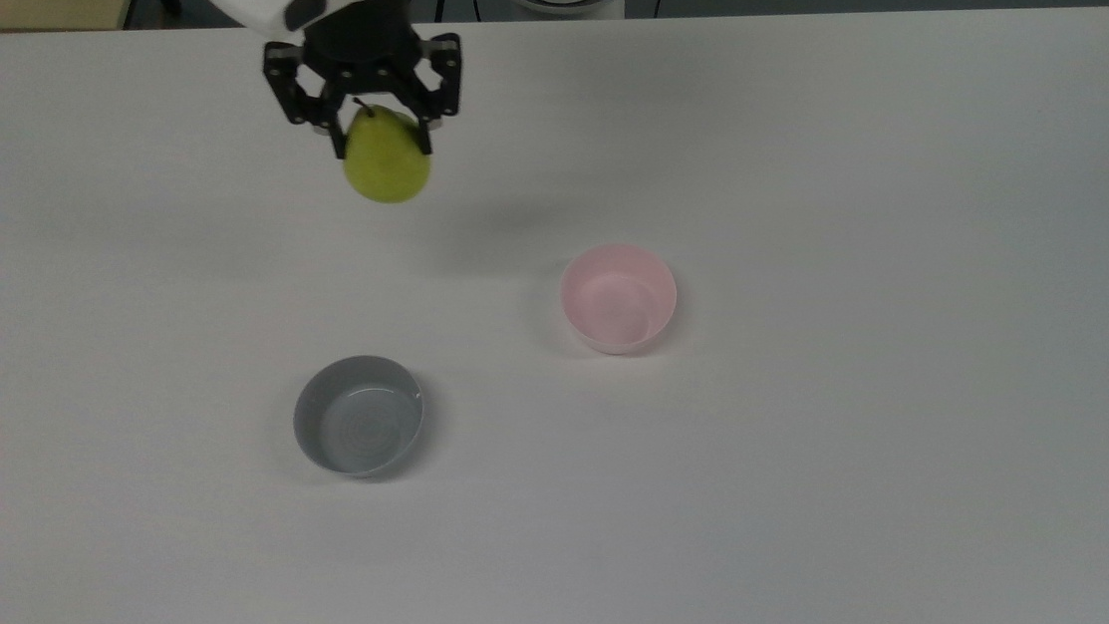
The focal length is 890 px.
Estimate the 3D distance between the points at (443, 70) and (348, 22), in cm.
9.1
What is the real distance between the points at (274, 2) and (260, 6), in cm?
0.8
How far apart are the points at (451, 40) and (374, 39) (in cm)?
7.5
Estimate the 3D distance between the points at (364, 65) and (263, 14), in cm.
12.9
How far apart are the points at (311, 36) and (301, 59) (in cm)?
4.8
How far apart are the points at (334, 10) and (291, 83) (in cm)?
10.1
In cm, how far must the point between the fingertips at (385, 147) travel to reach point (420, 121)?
4.9
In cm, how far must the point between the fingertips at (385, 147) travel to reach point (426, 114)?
6.2
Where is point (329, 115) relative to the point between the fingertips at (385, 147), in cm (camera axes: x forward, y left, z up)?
-5.5, 2.7, 1.2
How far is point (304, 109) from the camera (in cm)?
67.1
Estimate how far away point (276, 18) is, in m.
0.519
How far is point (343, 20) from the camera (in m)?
0.576
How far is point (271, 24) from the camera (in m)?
0.519
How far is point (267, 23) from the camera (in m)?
0.517
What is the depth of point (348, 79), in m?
0.639
